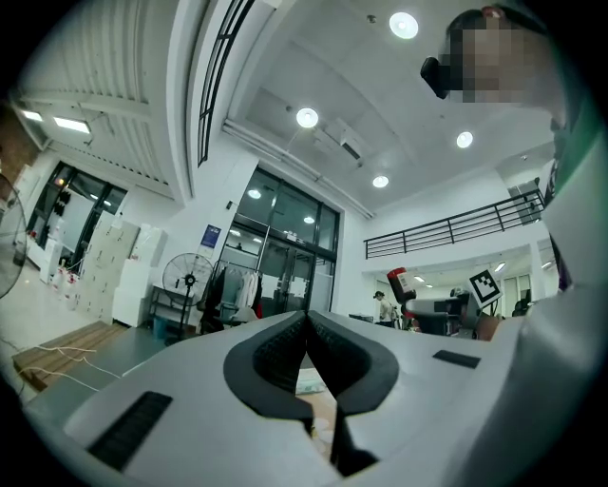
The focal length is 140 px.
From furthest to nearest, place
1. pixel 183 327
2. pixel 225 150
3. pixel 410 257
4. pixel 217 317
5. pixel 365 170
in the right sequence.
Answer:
pixel 365 170
pixel 410 257
pixel 225 150
pixel 217 317
pixel 183 327

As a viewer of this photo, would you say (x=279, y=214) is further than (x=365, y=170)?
No

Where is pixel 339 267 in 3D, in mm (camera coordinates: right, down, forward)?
(1285, 913, 5165)

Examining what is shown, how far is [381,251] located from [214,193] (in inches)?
240.72

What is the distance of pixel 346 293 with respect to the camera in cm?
500.4

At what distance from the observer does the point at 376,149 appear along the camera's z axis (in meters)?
4.408

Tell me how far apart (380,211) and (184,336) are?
805.9 centimetres

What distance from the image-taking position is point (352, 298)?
5.196 metres

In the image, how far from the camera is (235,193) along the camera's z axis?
11.092 feet

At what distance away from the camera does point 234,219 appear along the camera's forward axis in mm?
3512

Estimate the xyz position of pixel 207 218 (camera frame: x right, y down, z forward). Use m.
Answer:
(-2.200, -0.561, 2.872)

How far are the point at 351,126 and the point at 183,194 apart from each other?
16.822 feet

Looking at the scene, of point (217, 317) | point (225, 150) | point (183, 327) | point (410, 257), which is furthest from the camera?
point (410, 257)

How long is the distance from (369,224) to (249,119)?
21.643ft

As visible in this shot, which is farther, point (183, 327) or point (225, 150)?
point (225, 150)

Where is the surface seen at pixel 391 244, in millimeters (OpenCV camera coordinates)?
(3484, 76, 5237)

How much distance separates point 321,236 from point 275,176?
2.746 meters

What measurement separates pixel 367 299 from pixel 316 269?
2.863m

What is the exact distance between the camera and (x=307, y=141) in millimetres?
4504

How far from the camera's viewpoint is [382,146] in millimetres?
4257

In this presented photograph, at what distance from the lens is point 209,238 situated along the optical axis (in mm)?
2815

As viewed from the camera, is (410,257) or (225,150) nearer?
(225,150)

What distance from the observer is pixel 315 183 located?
5126mm
